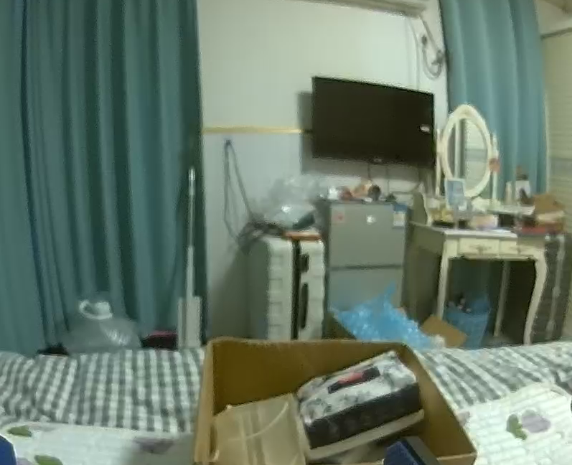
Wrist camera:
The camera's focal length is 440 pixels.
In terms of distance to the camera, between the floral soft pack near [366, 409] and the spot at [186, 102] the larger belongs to the spot at [186, 102].
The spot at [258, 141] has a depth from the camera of 2.23 m.
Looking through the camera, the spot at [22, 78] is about 1.90 m away.
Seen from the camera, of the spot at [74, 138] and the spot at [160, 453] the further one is the spot at [74, 138].
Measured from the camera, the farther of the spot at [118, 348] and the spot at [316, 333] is the spot at [316, 333].
